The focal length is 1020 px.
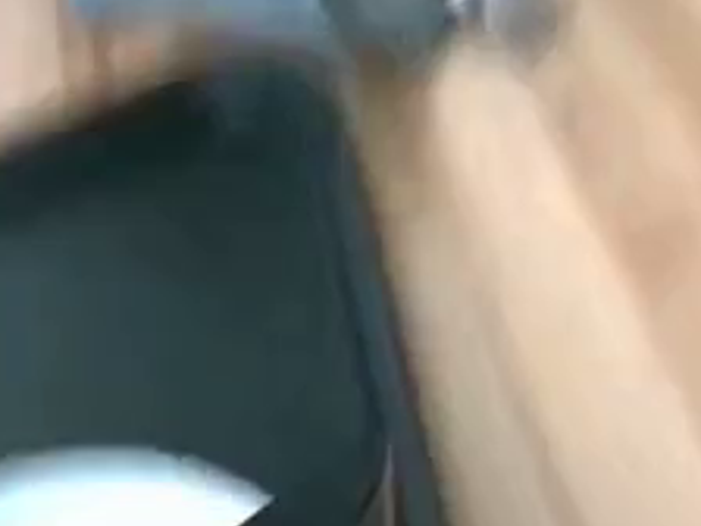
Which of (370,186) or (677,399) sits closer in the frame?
(677,399)

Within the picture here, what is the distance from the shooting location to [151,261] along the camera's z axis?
44.7cm

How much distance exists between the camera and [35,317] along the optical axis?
44.6cm

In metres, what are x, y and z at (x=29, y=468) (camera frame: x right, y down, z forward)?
(-0.119, 0.078, 0.393)

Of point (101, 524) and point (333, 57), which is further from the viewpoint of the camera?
point (333, 57)

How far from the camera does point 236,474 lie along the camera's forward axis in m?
0.362

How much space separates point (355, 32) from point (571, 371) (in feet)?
0.758

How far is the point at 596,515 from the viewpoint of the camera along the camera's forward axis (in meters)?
0.311

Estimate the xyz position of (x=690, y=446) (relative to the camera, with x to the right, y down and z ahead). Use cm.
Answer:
(11.0, 5.9, 31.5)

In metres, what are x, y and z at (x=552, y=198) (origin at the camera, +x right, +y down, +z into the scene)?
(0.082, -0.025, 0.401)

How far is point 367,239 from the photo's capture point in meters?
0.406

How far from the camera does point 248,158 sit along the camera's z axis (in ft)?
1.543

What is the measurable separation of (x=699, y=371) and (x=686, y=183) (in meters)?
0.087

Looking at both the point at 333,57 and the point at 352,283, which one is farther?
the point at 333,57

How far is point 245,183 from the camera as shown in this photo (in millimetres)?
460

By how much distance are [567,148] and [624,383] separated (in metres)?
0.118

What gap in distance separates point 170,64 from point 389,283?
0.207 m

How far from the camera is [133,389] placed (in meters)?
0.403

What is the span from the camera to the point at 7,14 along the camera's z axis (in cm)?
62.3

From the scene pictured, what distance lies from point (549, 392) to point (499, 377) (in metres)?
0.020

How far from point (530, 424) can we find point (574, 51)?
0.628 ft
